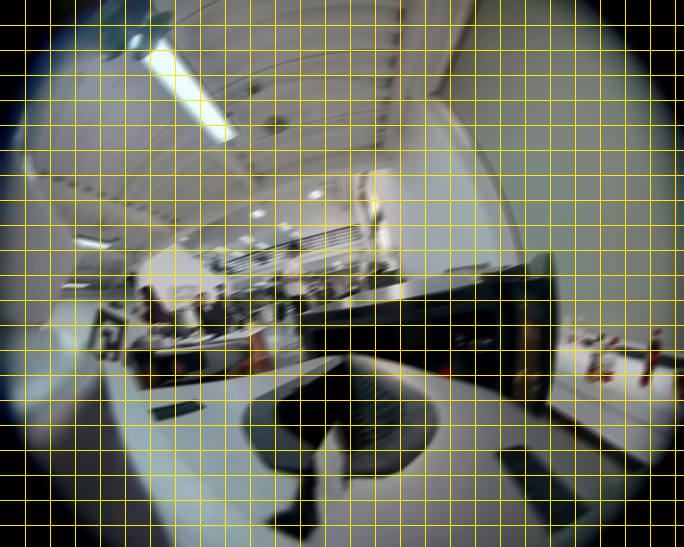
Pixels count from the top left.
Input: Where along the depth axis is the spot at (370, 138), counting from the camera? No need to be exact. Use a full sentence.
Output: From the lens, the spot at (370, 138) is about 7 feet away.
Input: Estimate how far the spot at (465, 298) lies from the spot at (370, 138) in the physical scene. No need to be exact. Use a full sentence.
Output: The real-world distance between the spot at (370, 138) and the spot at (465, 298) is approximately 10 feet.
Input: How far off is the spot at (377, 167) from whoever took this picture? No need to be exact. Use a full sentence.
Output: The distance from the camera to the spot at (377, 167) is 9 feet.
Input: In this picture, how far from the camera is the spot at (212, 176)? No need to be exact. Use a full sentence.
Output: The camera sees the spot at (212, 176) at a depth of 6 feet.
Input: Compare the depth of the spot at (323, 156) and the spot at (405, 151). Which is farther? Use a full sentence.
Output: Checking the spot at (323, 156) against the spot at (405, 151), the farther from the camera turns out to be the spot at (323, 156).
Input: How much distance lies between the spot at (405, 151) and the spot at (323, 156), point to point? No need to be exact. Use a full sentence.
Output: The straight-line distance between the spot at (405, 151) and the spot at (323, 156) is 5 feet.
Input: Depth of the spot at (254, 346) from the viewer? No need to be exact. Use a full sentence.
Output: The distance from the camera to the spot at (254, 346) is 7 feet.
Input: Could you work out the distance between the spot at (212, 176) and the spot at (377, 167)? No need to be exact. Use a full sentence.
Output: distance from the spot at (212, 176) to the spot at (377, 167) is roughly 9 feet
